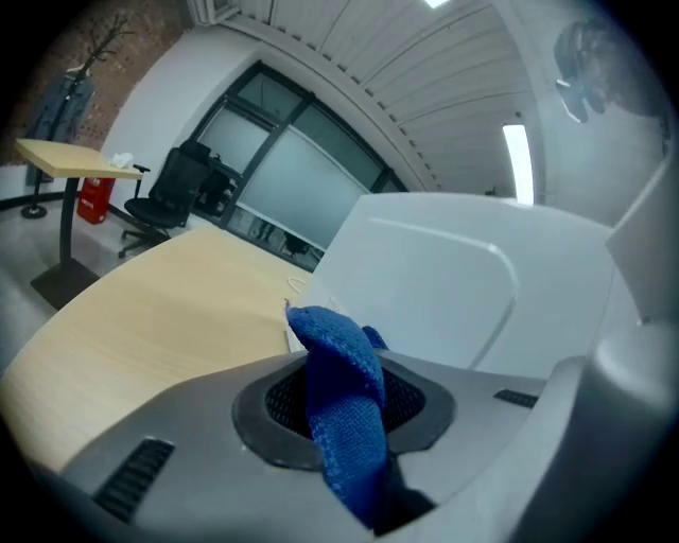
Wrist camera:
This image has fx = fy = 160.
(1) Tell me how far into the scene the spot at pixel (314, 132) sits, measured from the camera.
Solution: 190.9 centimeters.
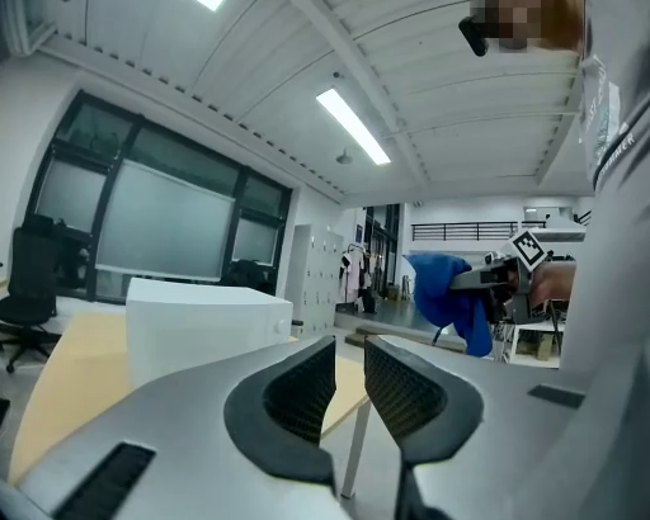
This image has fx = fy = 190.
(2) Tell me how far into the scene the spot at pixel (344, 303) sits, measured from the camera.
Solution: 453.1 centimeters.
